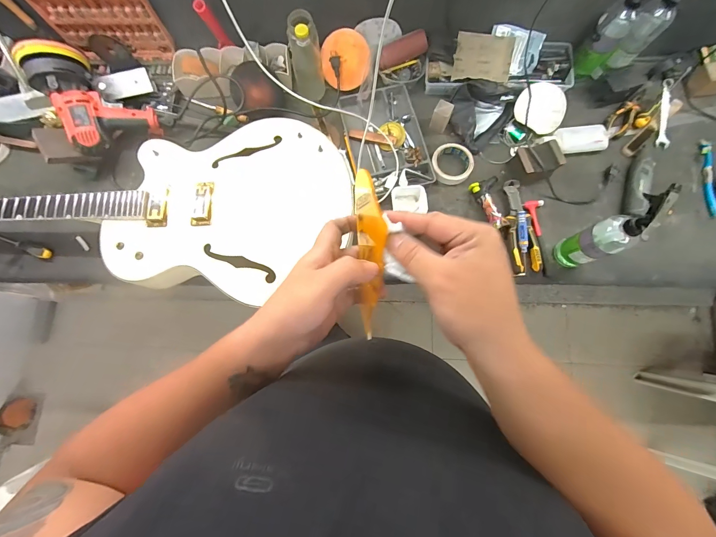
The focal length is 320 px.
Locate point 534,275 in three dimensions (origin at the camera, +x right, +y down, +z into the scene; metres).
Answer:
(0.387, 0.015, 0.699)

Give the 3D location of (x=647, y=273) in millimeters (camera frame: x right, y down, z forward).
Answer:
(645, 11, 708)

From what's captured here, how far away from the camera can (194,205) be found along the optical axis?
62.9 centimetres

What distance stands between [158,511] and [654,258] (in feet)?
3.079

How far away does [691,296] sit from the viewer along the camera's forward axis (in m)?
1.386

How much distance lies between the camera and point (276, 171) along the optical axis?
2.170 feet

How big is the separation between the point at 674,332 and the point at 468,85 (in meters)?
1.467

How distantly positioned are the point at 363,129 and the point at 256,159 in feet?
0.893

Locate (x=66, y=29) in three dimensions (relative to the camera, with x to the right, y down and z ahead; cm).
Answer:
(-68.0, -55.6, 73.6)

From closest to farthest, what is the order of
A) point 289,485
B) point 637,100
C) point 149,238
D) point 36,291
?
point 289,485 < point 149,238 < point 637,100 < point 36,291

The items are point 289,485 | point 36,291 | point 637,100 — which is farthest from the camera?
point 36,291

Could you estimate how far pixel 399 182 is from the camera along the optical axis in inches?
28.30

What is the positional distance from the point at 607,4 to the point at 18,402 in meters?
2.409

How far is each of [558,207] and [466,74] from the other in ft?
1.282

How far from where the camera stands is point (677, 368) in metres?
1.370

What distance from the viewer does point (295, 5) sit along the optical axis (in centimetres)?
68.7

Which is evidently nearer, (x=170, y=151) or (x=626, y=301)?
(x=170, y=151)

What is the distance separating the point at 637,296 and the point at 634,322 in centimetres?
11.6

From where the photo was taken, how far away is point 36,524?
0.722 ft

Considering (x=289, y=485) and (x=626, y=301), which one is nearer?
(x=289, y=485)

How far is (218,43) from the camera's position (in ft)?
2.554

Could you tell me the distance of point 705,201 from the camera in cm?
73.0

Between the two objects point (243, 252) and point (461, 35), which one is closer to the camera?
point (243, 252)
